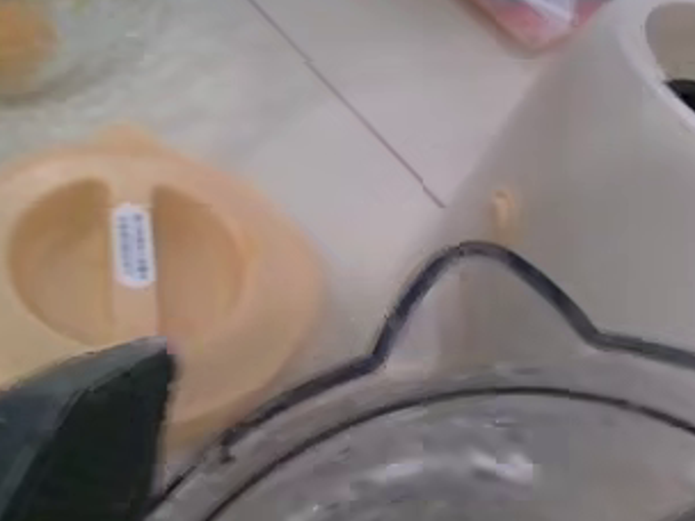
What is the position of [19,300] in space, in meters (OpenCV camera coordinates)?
(-0.107, 0.014, 0.309)

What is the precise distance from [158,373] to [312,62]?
394 mm

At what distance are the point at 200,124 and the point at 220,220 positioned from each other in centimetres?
8.2

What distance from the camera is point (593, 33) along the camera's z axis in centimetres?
29.6

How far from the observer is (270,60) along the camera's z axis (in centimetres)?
46.6

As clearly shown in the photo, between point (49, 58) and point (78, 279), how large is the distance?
0.124m

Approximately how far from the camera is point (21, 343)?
0.299m

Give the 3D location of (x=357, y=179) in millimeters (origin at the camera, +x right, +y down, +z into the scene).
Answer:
(6, -37, 425)

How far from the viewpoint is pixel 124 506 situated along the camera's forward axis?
0.085m

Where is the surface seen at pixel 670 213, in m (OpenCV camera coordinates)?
(0.098, -0.014, 0.268)

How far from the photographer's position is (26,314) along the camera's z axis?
0.999 feet

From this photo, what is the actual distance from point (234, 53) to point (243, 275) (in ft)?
0.529

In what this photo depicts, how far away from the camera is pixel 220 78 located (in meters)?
0.444

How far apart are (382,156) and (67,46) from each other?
0.148m

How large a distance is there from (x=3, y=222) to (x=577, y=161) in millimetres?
197

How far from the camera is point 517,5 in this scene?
53.2 cm

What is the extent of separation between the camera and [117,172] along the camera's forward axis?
1.151ft

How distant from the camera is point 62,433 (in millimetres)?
72
